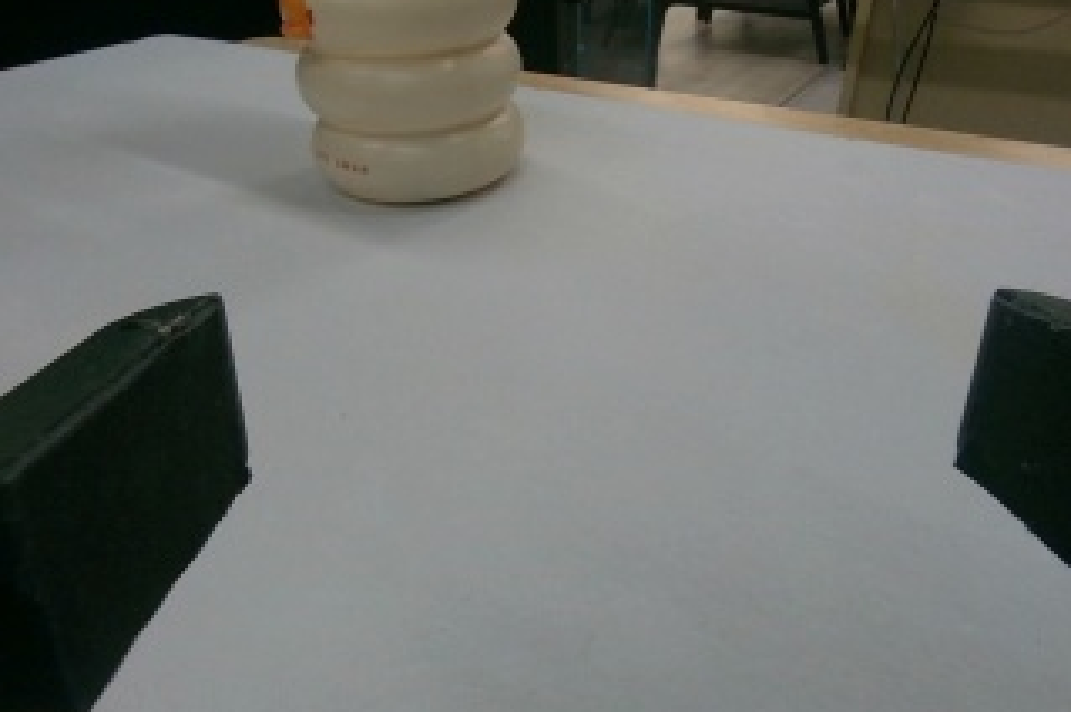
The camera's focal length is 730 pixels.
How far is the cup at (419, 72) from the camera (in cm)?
32.1
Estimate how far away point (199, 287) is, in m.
0.28
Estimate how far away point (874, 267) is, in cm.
28.1
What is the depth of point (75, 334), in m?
0.26
